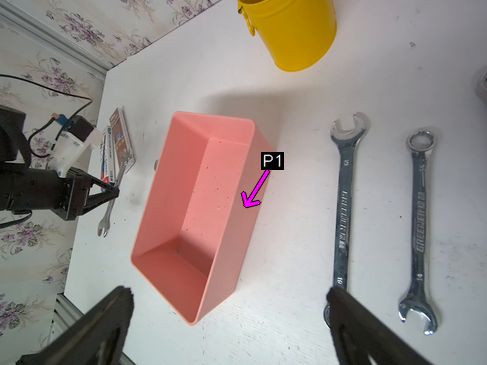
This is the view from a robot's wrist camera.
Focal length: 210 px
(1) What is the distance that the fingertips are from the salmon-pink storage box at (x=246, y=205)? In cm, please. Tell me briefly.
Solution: 17.3 centimeters.
